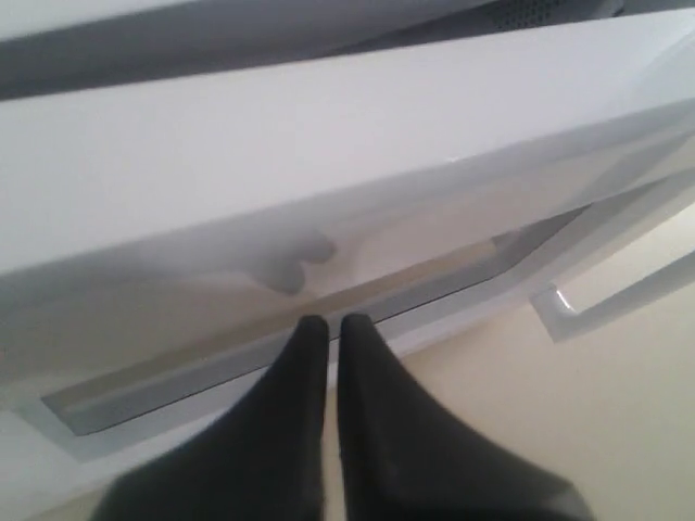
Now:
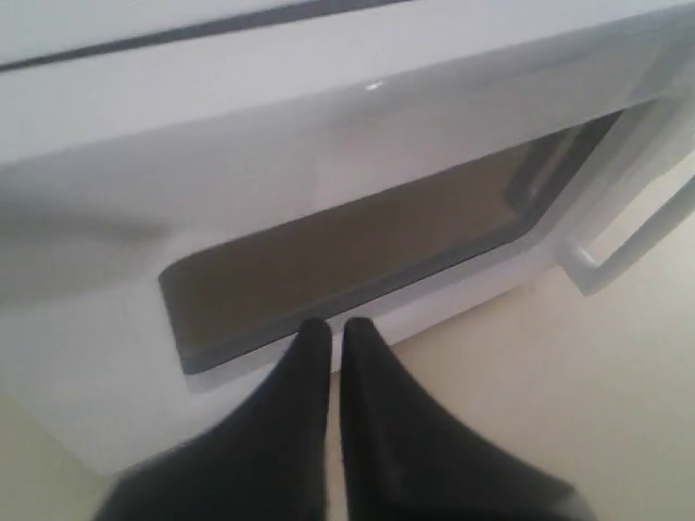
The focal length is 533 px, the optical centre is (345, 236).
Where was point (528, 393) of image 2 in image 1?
[471, 396]
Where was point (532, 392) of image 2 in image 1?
[475, 395]
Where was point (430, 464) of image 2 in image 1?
on the gripper
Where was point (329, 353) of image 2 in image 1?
on the gripper
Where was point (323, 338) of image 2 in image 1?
on the gripper
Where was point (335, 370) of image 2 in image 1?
on the gripper
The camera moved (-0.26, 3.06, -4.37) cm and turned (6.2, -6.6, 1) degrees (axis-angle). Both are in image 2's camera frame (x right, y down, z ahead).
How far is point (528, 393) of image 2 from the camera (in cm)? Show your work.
Match in image 1: (471, 396)
Lens distortion: small
Without the rotation = (471, 396) rotated by (-6.2, 6.6, -1) degrees = (548, 465)
Shift in y = 465 − 393 = 72 px
Pixels from centre = 465 − 236 = 229 px
Depth = (focal length × move down − pixels from centre × move ahead) / shift = (533 × 3.06 − 229 × (-4.37)) / 72 = (1630.98 − (-1000.73)) / 72 = 2631.71 / 72 = 36.6 cm
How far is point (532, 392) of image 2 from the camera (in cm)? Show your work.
Match in image 1: (475, 395)
Lens distortion: small
Without the rotation = (475, 395) rotated by (-6.2, 6.6, -1) degrees = (553, 464)
Shift in y = 464 − 392 = 72 px
Pixels from centre = 464 − 236 = 228 px
Depth = (focal length × move down − pixels from centre × move ahead) / shift = (533 × 3.06 − 228 × (-4.37)) / 72 = (1630.98 − (-996.36)) / 72 = 2627.34 / 72 = 36.5 cm
